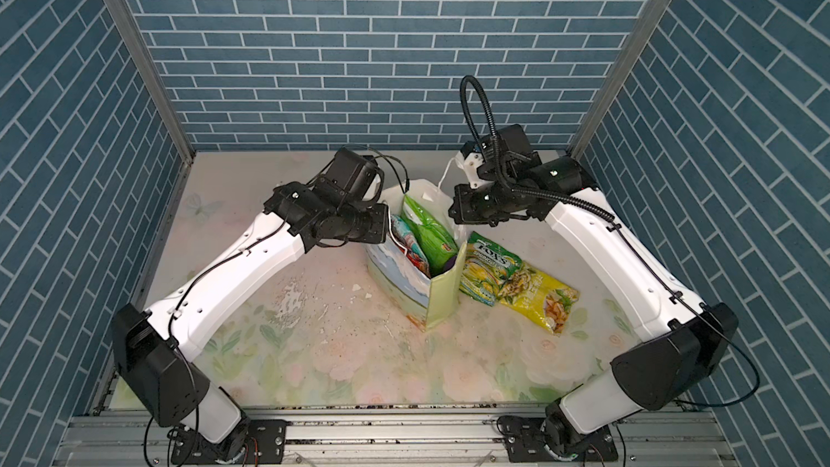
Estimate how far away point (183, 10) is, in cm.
92.9
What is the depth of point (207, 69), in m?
1.050
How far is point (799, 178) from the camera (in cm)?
62.9
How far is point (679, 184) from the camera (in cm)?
85.6
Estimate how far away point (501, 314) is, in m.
0.918
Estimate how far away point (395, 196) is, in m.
0.848
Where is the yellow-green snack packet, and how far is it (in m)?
(528, 290), 0.912 m
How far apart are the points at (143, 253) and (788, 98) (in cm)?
134.2
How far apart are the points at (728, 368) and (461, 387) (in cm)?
48.7
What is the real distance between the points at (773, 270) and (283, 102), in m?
1.079
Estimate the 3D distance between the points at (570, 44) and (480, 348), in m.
0.752
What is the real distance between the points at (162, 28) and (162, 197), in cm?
44.7
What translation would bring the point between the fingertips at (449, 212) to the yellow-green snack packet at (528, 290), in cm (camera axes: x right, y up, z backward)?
20.1, -18.2, -12.4
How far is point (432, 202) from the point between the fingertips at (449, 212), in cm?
6.3
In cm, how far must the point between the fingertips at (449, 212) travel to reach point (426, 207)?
8.5
